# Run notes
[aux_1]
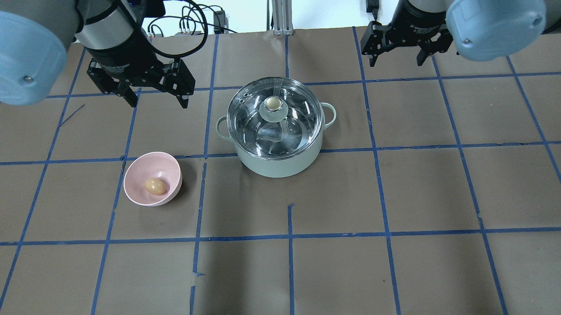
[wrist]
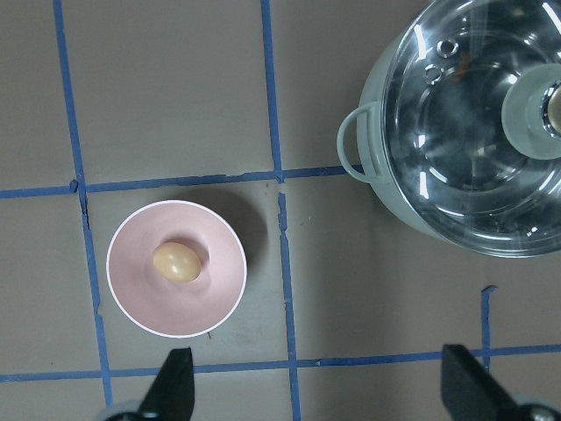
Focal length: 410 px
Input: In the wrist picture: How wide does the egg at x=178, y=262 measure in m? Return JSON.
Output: {"estimate_m": 0.055}
